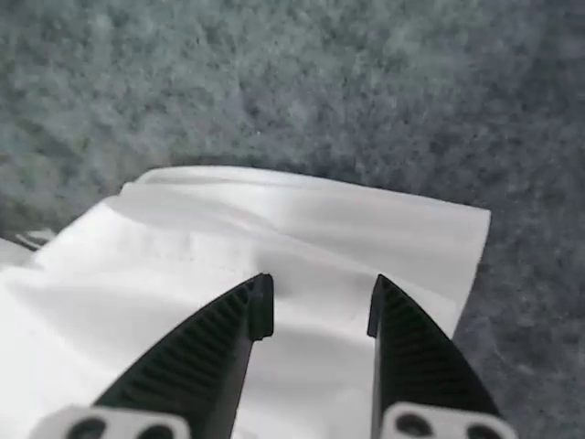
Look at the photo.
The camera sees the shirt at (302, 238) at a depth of 12.6 cm.
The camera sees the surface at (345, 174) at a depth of 12.3 cm.
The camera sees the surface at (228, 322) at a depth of 10.6 cm.
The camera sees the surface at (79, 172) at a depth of 12.2 cm.
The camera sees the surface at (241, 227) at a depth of 12.5 cm.
